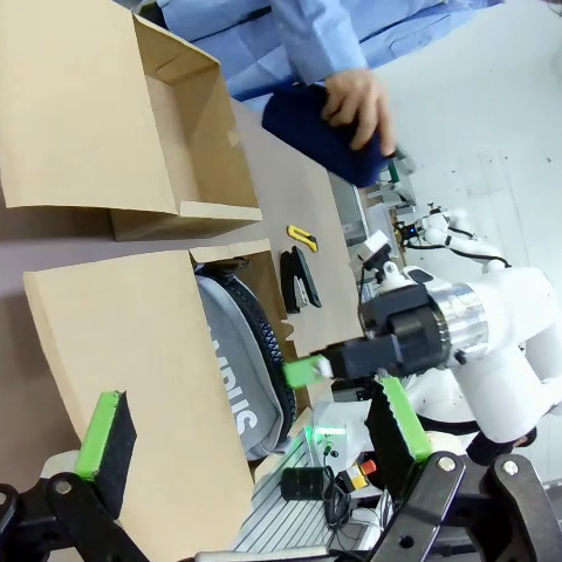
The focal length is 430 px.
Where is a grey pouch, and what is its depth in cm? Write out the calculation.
Location: (245, 342)
Edge pixels: (224, 272), (277, 451)
Apparent size = √((277 - 224)² + (451 - 272)²) = 187 px
True size ≈ 19.7 cm
Depth = focal length · true size / apparent size = 430 · 19.7 / 187 = 45.3 cm
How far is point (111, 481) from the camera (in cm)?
10.8
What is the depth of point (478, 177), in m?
2.678
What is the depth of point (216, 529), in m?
0.295
